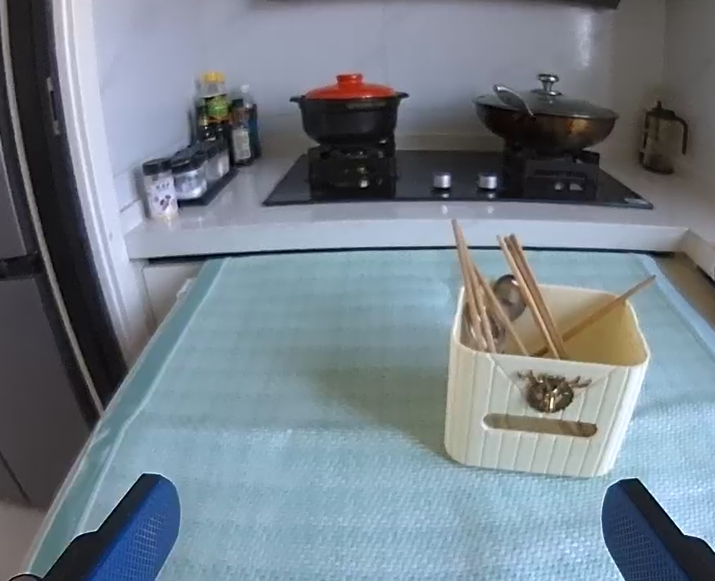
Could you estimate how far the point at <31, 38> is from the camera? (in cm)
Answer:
63.0 cm
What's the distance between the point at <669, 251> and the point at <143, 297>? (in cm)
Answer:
100.7 cm
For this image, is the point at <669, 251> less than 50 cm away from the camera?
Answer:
no
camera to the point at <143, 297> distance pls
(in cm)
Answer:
92.8 cm
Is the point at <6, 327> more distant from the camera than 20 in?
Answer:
yes
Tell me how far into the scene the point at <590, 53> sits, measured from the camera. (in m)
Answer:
1.178 m
